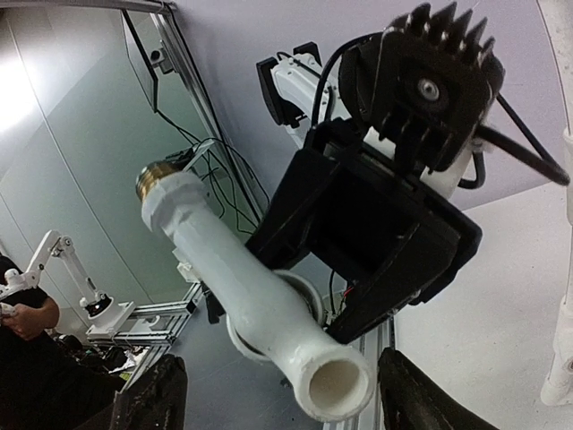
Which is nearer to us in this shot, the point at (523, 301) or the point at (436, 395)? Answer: The point at (436, 395).
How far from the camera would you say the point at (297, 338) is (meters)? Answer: 0.088 metres.
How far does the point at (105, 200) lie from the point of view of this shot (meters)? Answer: 1.474 metres.
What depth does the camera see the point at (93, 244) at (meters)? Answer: 1.670 metres.
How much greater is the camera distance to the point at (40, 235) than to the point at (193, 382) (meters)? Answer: 1.287 metres.
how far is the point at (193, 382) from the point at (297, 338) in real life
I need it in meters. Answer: 0.573 metres.
